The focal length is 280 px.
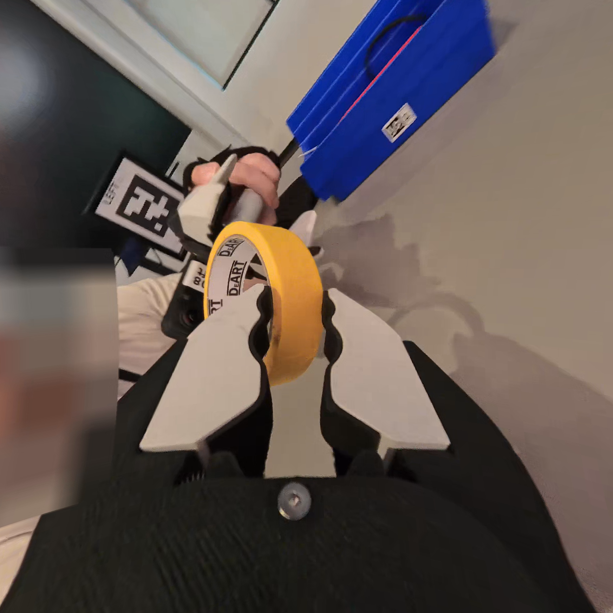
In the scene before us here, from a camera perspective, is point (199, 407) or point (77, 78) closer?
point (199, 407)

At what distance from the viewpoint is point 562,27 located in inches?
12.36

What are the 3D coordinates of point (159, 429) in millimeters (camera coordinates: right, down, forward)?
(-35, 29, 65)

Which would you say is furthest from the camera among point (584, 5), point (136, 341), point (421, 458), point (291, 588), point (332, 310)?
point (136, 341)

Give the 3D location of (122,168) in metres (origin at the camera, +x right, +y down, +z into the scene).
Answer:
(-0.576, -0.428, 0.863)

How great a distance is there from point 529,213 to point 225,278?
0.912ft

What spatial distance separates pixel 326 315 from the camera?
4.82 inches

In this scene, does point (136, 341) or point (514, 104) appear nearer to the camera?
point (514, 104)

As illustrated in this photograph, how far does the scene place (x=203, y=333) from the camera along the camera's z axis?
3.77 inches

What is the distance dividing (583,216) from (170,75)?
301.1 cm

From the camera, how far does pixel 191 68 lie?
224.4 cm

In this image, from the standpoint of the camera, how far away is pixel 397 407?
72 mm

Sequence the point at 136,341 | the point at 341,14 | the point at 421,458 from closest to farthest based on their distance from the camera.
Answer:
the point at 421,458, the point at 136,341, the point at 341,14

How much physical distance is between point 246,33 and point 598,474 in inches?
120.30

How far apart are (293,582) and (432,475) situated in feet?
0.108

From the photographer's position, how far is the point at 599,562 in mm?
166

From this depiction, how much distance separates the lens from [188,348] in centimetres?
9.0

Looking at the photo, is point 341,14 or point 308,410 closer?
point 308,410

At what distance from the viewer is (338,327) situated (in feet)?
0.328

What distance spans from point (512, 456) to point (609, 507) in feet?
0.628

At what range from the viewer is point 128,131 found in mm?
1254

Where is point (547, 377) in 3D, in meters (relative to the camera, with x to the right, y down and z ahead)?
(0.176, 0.052, 0.212)

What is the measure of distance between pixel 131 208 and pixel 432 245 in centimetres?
93.4
